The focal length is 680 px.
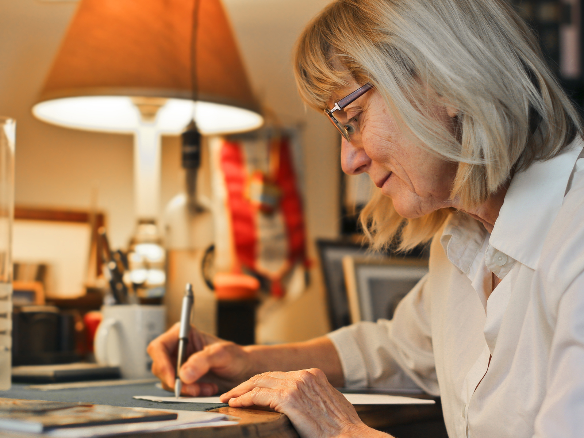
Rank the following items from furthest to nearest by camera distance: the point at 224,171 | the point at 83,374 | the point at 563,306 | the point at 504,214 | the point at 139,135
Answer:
the point at 224,171 → the point at 139,135 → the point at 83,374 → the point at 504,214 → the point at 563,306

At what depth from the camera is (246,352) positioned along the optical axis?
1.01 metres

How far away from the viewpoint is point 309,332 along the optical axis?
70.5 inches

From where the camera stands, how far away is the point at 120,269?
4.18 ft

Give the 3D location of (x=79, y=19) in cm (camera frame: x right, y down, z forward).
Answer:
(-42, -39, 135)

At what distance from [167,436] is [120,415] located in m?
0.06

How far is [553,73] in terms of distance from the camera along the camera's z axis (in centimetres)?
88

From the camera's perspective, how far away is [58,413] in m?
0.57

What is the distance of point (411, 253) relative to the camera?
1700mm

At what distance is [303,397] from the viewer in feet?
2.33

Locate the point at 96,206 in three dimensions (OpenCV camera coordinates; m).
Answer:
(-0.46, -0.03, 1.61)

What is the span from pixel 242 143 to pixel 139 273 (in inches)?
25.3

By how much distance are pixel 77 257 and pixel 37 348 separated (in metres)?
0.36

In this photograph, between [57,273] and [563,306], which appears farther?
[57,273]

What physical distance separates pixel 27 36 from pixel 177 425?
1.20 metres

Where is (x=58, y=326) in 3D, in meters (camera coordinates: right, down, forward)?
(-0.43, 0.20, 1.27)

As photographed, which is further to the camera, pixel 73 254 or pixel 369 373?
pixel 73 254

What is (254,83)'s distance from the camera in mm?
1845

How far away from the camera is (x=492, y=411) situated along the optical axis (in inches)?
30.1

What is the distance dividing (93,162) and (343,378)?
0.87 meters

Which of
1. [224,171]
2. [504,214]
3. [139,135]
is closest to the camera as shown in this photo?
[504,214]

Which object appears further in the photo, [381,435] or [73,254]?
[73,254]

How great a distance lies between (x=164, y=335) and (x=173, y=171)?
0.81 meters
